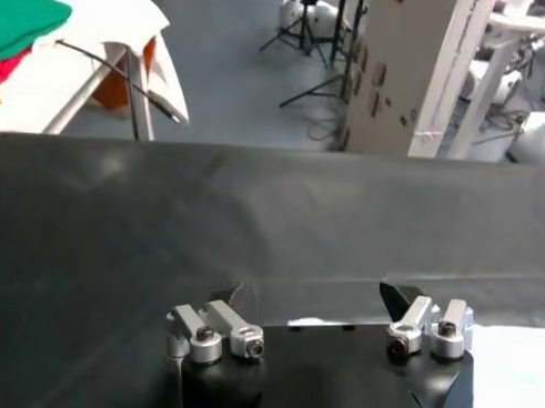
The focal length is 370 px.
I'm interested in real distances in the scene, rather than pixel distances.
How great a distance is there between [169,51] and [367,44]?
1752 mm

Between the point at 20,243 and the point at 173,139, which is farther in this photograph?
the point at 173,139

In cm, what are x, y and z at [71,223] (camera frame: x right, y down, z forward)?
(-14.9, 1.4, 28.2)

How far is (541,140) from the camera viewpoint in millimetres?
1764

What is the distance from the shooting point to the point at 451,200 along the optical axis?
13.31 inches

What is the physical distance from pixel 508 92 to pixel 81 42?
2798 millimetres

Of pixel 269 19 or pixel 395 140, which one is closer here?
pixel 395 140

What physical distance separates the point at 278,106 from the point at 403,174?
76.56 inches

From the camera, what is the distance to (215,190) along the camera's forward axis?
0.323 meters

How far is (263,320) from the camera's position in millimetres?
232

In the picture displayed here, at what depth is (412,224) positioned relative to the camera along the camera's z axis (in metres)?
0.308

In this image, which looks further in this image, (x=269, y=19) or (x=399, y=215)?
(x=269, y=19)

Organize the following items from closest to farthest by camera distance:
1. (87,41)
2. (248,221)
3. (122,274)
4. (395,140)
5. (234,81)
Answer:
(122,274), (248,221), (87,41), (395,140), (234,81)

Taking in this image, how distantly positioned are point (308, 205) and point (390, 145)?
1125mm

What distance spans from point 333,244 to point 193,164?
0.502 ft

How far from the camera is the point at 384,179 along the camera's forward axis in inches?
13.98

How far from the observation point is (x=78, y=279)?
246 millimetres

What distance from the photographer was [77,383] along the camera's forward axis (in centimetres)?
19.8

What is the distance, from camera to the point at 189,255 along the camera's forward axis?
0.267 metres

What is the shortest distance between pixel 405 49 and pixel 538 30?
382 mm

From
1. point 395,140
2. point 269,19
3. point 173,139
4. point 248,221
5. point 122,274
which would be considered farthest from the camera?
point 269,19

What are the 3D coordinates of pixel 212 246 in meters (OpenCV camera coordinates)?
(-0.044, 0.032, 0.275)

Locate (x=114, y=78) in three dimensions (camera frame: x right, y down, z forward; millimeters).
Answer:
(-359, -288, 861)
